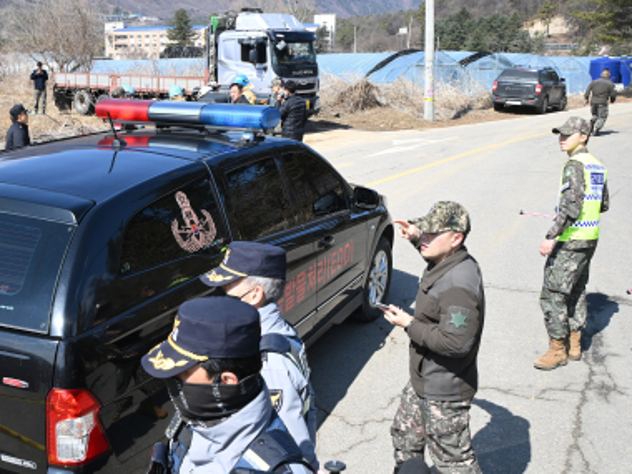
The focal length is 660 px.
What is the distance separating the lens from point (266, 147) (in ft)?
15.0

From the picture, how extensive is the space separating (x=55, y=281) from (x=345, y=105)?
25.1 meters

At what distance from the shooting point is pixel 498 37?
3104 inches

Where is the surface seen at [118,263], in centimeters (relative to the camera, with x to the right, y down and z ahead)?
(-87, 12, 285)

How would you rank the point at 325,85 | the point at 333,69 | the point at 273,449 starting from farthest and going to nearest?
1. the point at 333,69
2. the point at 325,85
3. the point at 273,449

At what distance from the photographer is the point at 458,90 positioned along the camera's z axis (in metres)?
30.9

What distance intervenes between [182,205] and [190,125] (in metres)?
1.31

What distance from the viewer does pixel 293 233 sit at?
4.47 meters

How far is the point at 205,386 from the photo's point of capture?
1.74 m

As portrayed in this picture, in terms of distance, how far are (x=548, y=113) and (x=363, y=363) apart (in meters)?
28.2

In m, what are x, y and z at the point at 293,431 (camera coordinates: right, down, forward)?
(-0.08, 0.67, 2.28)

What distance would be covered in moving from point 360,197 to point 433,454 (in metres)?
2.87

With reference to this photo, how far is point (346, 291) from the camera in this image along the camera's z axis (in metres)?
5.41

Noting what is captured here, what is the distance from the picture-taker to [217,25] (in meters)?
21.8

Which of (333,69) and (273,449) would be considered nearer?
(273,449)

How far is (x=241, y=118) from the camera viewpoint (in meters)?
4.36

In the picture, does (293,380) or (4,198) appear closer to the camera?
(293,380)

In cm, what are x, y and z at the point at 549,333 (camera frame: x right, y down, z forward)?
(183, 77, 552)

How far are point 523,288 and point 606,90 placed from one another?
1522cm

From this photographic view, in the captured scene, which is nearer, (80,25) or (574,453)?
(574,453)

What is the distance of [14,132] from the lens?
29.2 feet

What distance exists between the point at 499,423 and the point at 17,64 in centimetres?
3712

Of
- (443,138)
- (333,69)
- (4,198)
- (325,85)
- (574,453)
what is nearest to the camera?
(4,198)
